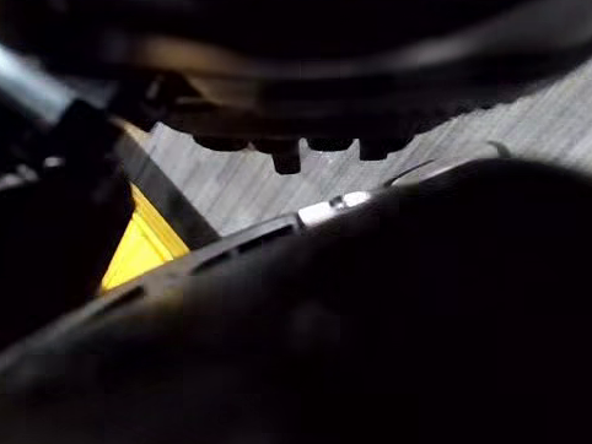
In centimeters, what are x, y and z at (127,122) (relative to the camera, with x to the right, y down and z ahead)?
(-3.1, -1.8, 6.6)

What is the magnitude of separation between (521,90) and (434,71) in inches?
0.77

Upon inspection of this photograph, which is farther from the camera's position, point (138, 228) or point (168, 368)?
point (138, 228)

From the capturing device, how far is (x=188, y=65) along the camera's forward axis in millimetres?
56

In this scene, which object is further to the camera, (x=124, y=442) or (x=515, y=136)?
(x=515, y=136)

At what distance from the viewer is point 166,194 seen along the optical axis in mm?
913

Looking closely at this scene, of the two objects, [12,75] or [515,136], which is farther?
[515,136]

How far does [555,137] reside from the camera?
1.925 feet

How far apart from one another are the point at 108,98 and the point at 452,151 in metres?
0.663

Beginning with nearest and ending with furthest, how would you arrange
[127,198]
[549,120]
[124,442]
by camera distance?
[124,442], [127,198], [549,120]

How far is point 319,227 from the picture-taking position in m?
0.066

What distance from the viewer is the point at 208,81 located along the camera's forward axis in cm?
5.9

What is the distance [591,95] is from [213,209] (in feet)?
2.325

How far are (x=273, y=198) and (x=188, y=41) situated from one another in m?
0.745

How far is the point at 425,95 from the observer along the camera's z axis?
0.208 feet

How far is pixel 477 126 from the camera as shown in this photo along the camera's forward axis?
626mm

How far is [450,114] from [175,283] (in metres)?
0.058

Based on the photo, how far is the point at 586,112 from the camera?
0.567 metres

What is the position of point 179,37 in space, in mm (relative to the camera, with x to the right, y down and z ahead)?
(-17, -27, 52)

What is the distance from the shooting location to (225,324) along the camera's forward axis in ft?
0.164

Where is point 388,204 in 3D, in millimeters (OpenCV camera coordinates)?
(17, -3, 67)

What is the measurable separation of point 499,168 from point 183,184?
877 mm

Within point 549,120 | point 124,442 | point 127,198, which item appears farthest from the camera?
point 549,120
